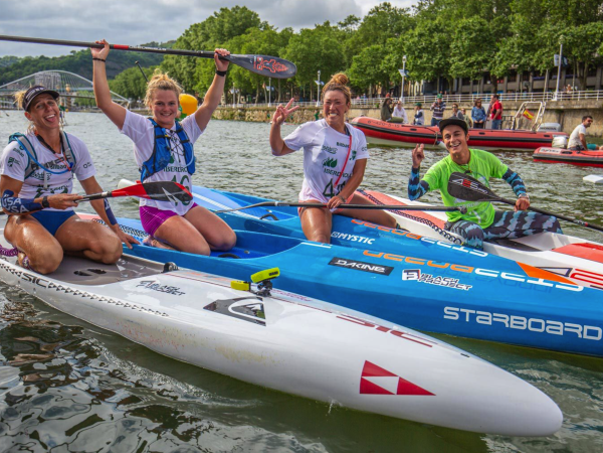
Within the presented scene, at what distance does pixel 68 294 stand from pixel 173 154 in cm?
148

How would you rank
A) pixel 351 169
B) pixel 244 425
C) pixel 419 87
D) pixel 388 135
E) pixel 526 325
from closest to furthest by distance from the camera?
pixel 244 425 < pixel 526 325 < pixel 351 169 < pixel 388 135 < pixel 419 87

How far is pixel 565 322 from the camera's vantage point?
371cm

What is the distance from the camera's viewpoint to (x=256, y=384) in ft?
11.1

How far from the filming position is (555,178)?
13.0 metres

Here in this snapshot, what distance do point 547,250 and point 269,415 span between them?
3423mm

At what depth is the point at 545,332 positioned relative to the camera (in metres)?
3.77

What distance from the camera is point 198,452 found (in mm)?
2811

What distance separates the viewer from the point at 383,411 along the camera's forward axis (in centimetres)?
301

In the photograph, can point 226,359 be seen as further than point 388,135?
No

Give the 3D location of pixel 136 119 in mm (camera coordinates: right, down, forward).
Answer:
(-1421, -920, 4465)

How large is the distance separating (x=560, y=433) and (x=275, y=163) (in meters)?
14.5

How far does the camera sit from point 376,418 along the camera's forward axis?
3.11 meters

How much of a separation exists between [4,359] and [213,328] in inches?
64.0

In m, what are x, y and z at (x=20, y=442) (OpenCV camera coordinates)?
(-1.55, 1.19, 2.87)

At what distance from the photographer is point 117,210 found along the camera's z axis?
8.85 meters

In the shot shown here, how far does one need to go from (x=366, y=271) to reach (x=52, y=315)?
2767 mm

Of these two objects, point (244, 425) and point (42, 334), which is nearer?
point (244, 425)

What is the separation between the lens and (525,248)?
5203 mm

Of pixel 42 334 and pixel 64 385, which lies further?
pixel 42 334

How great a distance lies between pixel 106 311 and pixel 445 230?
3.40 meters

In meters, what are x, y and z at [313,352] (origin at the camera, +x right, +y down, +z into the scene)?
(0.07, 0.76, 3.14)

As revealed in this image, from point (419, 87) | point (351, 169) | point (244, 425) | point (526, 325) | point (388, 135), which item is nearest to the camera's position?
point (244, 425)
